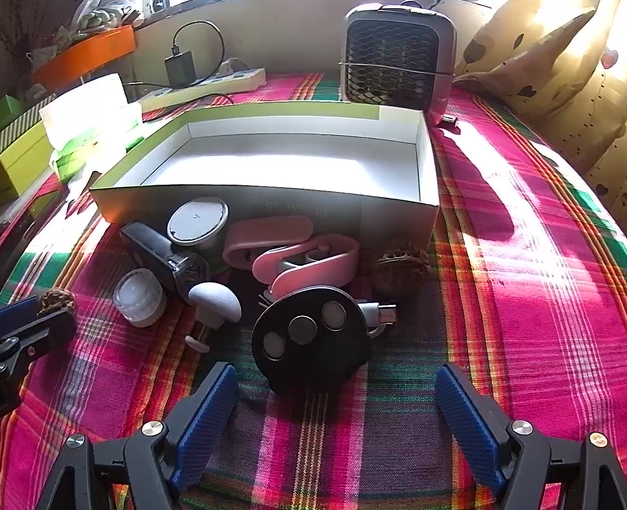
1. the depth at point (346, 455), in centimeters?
9.2 centimeters
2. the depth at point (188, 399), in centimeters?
8.2 centimeters
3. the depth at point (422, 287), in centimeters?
14.3 centimeters
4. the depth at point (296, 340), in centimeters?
10.2 centimeters
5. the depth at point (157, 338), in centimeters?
13.2 centimeters
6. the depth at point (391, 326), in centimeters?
12.9 centimeters
